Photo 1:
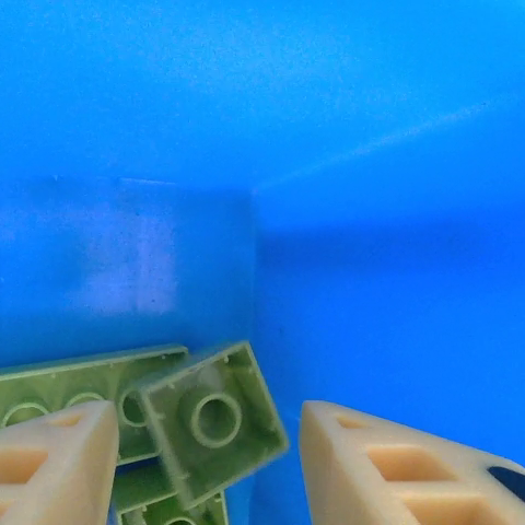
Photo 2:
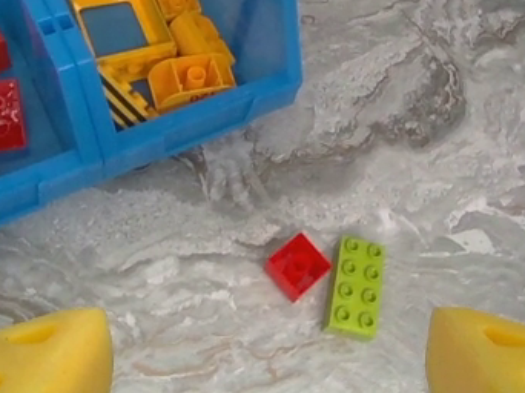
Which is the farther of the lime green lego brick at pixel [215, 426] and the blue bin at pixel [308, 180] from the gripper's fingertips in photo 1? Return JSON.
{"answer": "blue bin"}

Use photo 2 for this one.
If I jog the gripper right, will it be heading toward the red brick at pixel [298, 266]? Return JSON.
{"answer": true}

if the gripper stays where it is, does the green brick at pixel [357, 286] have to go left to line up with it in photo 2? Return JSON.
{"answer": true}

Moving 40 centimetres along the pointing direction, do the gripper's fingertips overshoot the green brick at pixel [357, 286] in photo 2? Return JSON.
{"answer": true}

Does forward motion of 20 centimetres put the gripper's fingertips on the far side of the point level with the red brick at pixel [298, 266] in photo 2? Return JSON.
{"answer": false}

